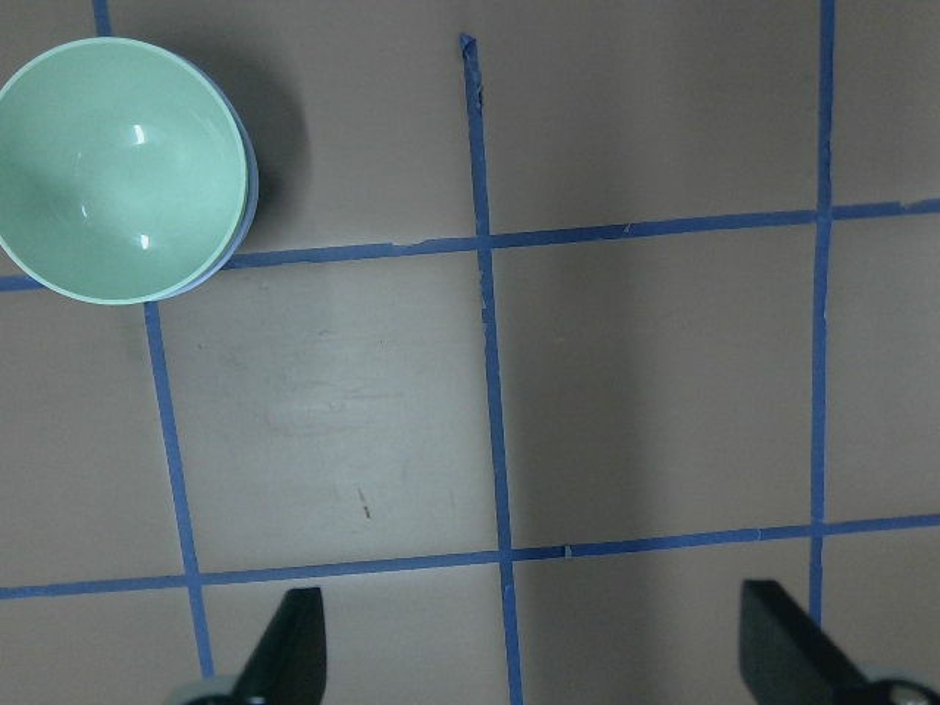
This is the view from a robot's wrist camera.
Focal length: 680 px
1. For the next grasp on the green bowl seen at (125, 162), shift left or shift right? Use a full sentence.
To bring the tool in line with the green bowl seen at (125, 162), nudge it left.
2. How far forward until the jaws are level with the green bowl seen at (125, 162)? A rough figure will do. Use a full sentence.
Ignoring sideways offset, the green bowl seen at (125, 162) is ahead of the fingertips along the tool axis by 31 cm.
